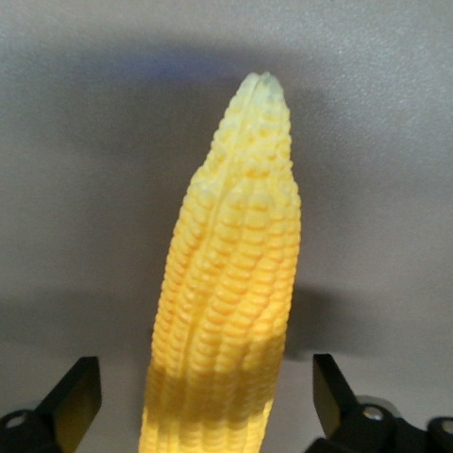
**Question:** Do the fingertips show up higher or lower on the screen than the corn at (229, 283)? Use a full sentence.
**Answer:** In the image, the fingertips appear lower than the corn at (229, 283).

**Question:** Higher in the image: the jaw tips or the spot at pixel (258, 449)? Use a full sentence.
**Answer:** In the image, the jaw tips appear higher than the spot at pixel (258, 449).

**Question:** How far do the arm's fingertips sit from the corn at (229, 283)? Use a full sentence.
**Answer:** The separation between the fingertips and the corn at (229, 283) measures 2.9 in.

